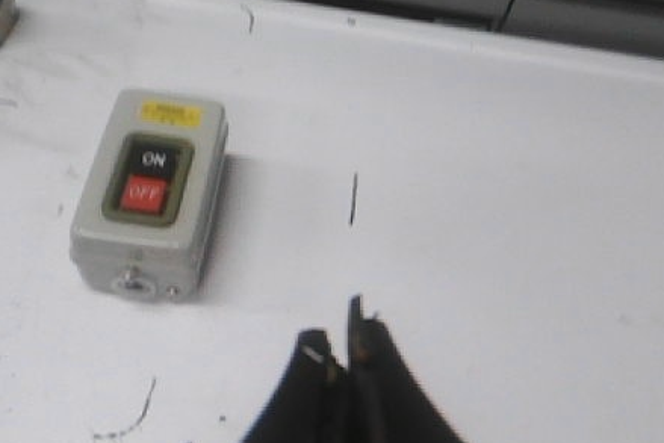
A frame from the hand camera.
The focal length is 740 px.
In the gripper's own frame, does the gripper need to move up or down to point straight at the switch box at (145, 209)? Down
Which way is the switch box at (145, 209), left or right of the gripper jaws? Left
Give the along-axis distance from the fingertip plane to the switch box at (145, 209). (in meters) 0.211 m
